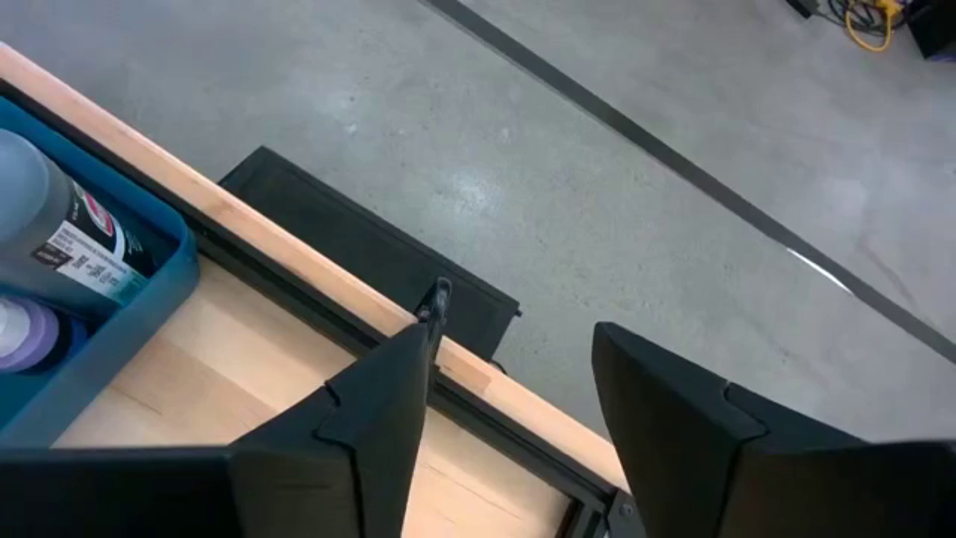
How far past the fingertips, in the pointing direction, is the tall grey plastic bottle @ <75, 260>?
Roughly 93 millimetres
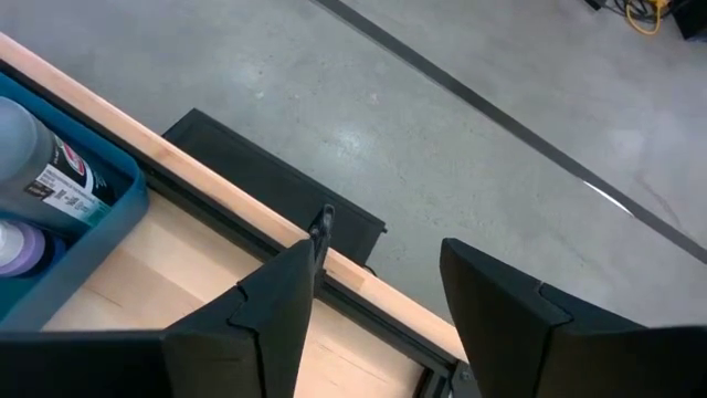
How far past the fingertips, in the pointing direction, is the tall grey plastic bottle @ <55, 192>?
Roughly 93 millimetres
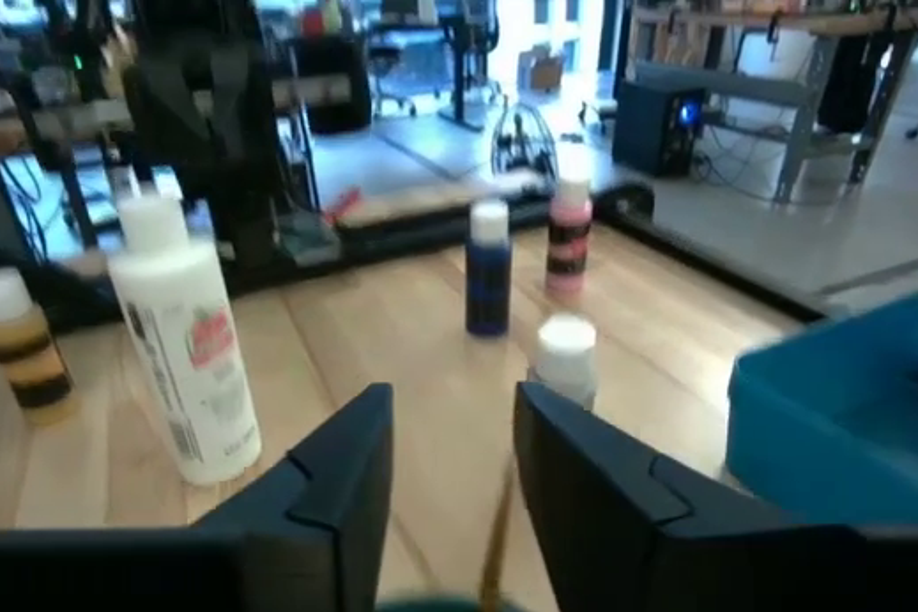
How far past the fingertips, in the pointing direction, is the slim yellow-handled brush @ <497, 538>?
Roughly 133 millimetres
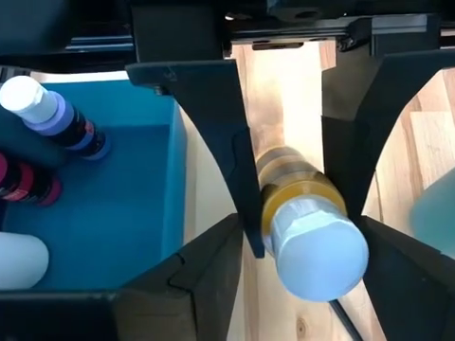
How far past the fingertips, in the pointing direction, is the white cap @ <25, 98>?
Roughly 118 millimetres
